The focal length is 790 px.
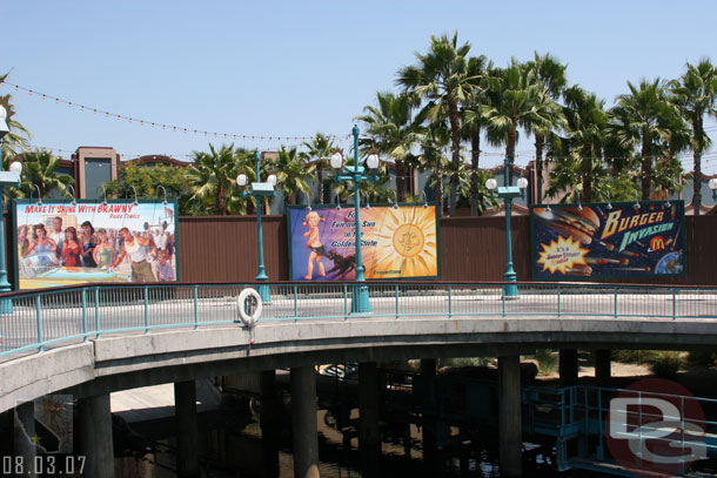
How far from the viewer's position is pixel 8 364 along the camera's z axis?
1142cm

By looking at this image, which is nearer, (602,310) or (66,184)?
(602,310)

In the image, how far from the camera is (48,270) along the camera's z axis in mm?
25125

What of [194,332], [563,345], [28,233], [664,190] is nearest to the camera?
[194,332]

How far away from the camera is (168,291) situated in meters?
16.8

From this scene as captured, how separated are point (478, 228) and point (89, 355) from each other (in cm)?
1849

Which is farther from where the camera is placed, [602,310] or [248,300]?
[602,310]

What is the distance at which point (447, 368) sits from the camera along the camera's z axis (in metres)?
30.8

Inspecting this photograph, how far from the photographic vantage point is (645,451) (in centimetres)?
1925

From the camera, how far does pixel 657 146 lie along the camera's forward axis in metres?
33.9

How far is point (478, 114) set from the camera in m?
32.3

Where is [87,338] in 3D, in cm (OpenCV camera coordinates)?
(-475, 175, 1391)

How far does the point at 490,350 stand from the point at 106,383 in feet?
30.9

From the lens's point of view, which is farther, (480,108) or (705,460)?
(480,108)

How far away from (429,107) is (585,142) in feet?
23.5

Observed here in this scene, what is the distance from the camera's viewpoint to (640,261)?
29.2 m

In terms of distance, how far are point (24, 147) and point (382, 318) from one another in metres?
20.2

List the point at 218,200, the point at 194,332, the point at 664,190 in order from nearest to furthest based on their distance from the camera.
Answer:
the point at 194,332 < the point at 218,200 < the point at 664,190

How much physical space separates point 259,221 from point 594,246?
12812 mm

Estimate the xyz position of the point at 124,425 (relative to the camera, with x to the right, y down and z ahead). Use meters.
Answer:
(-7.33, 5.84, 24.83)

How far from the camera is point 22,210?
2478cm

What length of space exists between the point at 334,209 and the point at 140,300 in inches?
540

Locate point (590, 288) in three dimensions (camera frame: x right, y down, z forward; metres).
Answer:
(6.24, 1.33, 21.36)
